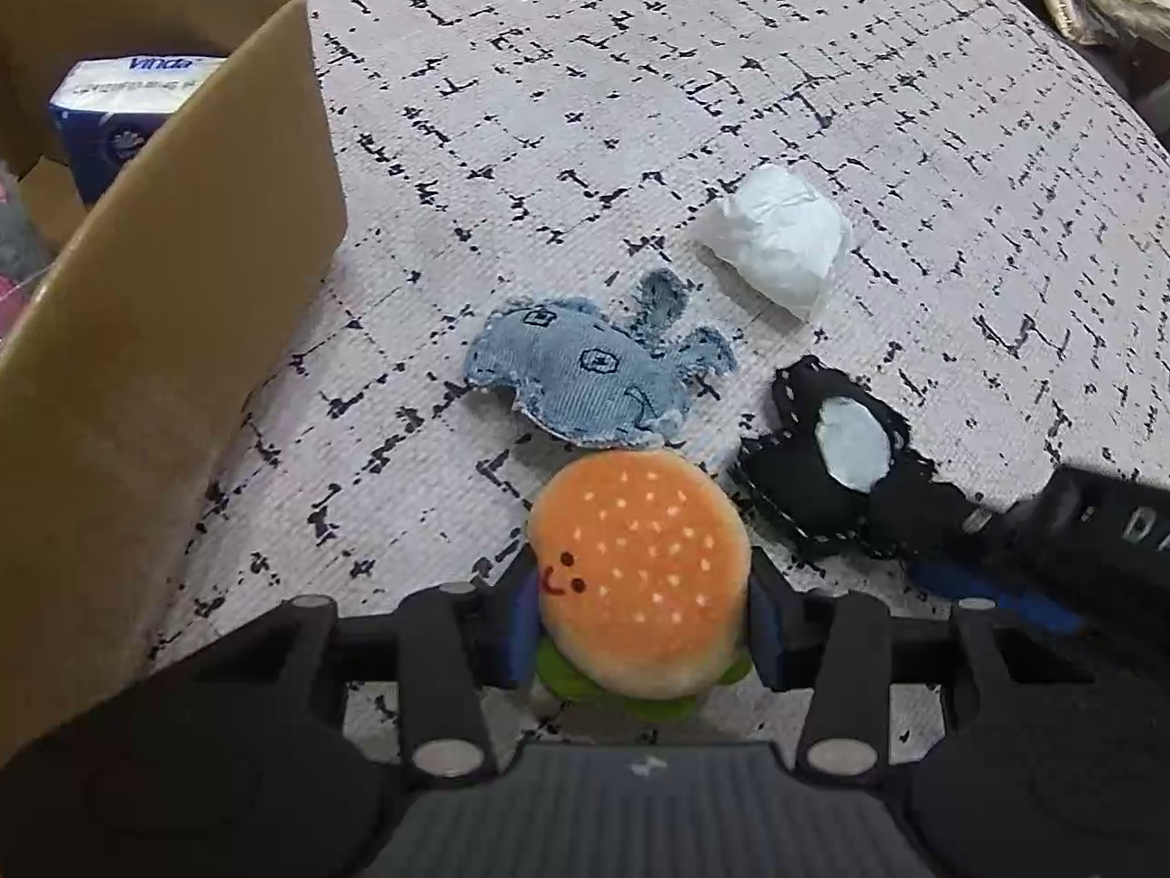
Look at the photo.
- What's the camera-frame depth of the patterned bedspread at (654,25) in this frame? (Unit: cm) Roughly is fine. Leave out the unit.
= 26
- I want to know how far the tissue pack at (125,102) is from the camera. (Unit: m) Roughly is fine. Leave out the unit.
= 0.10
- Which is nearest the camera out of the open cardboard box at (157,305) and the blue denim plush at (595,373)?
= open cardboard box
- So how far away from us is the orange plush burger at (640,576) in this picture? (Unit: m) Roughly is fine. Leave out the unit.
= 0.12
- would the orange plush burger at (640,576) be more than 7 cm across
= No.
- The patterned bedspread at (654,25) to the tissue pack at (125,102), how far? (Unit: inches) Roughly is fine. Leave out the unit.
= 9
